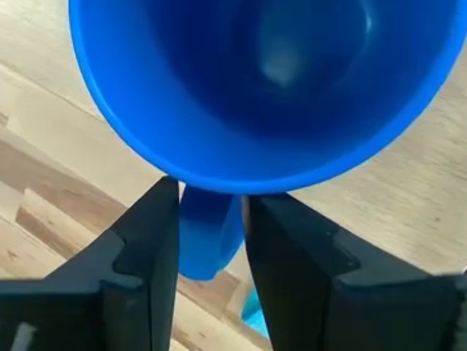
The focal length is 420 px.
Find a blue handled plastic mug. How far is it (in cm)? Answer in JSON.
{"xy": [271, 5], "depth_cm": 13.7}
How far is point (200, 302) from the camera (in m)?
0.363
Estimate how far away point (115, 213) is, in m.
0.388
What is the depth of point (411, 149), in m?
0.157
